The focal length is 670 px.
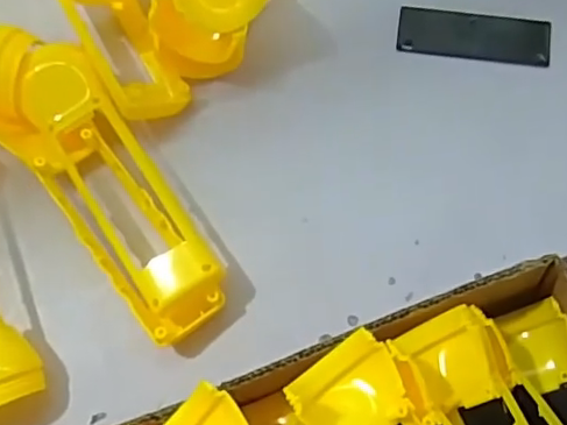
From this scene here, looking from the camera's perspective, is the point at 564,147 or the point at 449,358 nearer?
the point at 449,358

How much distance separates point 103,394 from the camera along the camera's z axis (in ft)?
1.216

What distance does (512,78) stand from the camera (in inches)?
15.37

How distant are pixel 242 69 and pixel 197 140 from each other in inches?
1.99

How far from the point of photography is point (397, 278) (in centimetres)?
36.6

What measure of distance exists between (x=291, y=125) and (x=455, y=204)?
0.106 m

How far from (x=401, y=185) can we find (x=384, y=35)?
0.096 m

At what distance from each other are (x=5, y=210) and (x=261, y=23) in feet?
0.600

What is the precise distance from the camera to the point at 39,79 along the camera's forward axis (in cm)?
39.4

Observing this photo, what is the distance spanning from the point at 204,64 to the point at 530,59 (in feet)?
0.631

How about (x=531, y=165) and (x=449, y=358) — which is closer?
(x=449, y=358)

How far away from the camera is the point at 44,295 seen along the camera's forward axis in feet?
1.276

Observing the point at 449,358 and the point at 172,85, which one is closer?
the point at 449,358

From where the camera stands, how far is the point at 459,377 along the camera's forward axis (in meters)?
0.334

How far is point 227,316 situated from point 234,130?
10.8 centimetres

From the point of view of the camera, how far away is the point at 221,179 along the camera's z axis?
0.394m

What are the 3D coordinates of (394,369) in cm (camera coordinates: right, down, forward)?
(5.2, 7.3, 30.6)

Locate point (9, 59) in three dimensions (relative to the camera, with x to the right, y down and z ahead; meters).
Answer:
(-0.144, -0.081, 0.386)

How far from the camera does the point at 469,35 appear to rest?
0.403m

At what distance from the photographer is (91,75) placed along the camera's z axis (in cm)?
39.3

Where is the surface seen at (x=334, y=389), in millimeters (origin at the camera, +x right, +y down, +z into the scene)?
(25, 85, 319)
